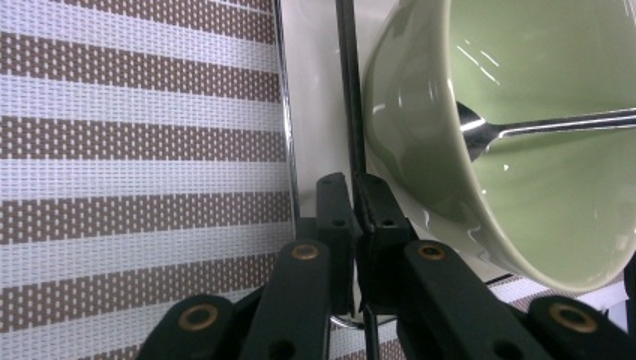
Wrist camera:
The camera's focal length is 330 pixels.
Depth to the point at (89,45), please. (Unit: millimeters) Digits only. 95
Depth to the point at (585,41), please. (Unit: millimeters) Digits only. 133
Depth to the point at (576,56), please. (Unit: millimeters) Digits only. 137
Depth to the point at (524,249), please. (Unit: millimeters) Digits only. 119
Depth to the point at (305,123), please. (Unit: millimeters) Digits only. 126
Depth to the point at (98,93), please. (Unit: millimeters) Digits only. 96
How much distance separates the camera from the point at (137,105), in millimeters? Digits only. 101
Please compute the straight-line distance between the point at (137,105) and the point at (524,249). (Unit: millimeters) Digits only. 142
